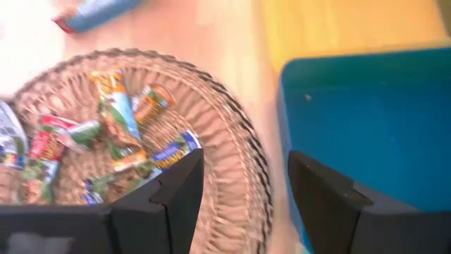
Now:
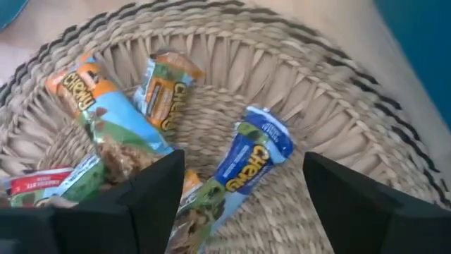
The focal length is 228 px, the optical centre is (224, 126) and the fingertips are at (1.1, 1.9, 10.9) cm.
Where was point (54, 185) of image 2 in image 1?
[64, 128]
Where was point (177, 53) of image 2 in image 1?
[164, 88]
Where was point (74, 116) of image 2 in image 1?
[95, 96]
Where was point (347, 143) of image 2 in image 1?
[232, 171]
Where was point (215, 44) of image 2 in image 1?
[188, 91]
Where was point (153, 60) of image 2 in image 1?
[150, 87]
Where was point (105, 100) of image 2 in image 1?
[116, 95]
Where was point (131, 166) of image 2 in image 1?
[114, 133]
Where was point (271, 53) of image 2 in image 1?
[214, 108]
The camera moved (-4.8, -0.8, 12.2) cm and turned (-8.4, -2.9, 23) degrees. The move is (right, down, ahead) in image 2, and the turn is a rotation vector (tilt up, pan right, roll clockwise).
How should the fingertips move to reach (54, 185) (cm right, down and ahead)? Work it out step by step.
Same point in image 1: (64, 128)
Lens distortion: small
With the camera's turn undone = (64, 128) rotated by (8.4, 2.9, -23) degrees = (88, 154)
Parallax in x = 88 − 54 = 34 px
Pixels from centre = 88 − 224 = -136 px
Depth = (focal length × move right − pixels from centre × move ahead) ÷ parallax = (228 × (-4.8) − (-136) × 12.2) ÷ 34 = (-1094.4 − (-1659.2)) ÷ 34 = 564.8 ÷ 34 = 16.6 cm
Right of the camera ≈ -12.5 cm
Down from the camera ≈ 4.3 cm
Offset = (right, down, depth) − fingertips = (-12.5, 4.3, 16.6) − (1.1, 1.9, 10.9) = (-13.6, 2.4, 5.7) cm
Would the fingertips close on that exact spot? no
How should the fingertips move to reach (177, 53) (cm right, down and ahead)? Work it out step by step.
Same point in image 1: (164, 88)
Lens distortion: small
With the camera's turn undone = (164, 88) rotated by (8.4, 2.9, -23) degrees = (158, 79)
Parallax in y = 79 − 53 = 26 px
Pixels from centre = 79 − 126 = -47 px
Depth = (focal length × move down − pixels from centre × move ahead) ÷ parallax = (228 × (-0.8) − (-47) × 12.2) ÷ 26 = (-182.4 − (-573.4)) ÷ 26 = 391 ÷ 26 = 15.0 cm
Right of the camera = (x − centre x) × depth ÷ focal length = (177 − 224) × 15.0 ÷ 228 = -3.1 cm
Down from the camera = (y − centre y) × depth ÷ focal length = (53 − 126) × 15.0 ÷ 228 = -4.8 cm
Offset = (right, down, depth) − fingertips = (-3.1, -4.8, 15.0) − (1.1, 1.9, 10.9) = (-4.2, -6.7, 4.1) cm
Would the fingertips close on that exact spot? no
